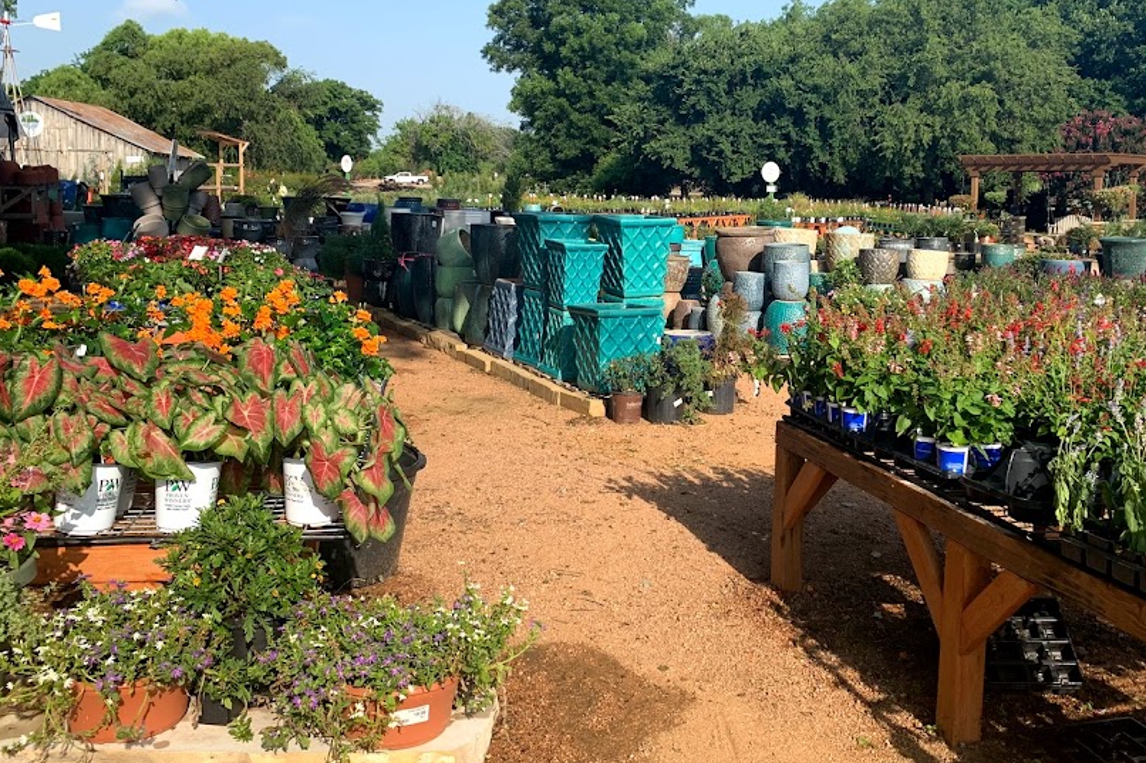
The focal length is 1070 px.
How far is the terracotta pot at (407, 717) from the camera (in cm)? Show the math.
Endpoints: (346, 693), (457, 683)
Actual size ≈ 29.0 cm
Apparent size = sqrt((457 - 346)^2 + (693 - 683)^2) = 111 px
Distance = focal length * actual size / apparent size = 1070 * 29.0 / 111 = 279.5 cm
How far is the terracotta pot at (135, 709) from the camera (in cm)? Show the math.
Endpoints: (68, 715), (187, 712)
Actual size ≈ 30.4 cm
Apparent size = sqrt((187 - 68)^2 + (715 - 712)^2) = 119 px
Distance = focal length * actual size / apparent size = 1070 * 30.4 / 119 = 273.3 cm
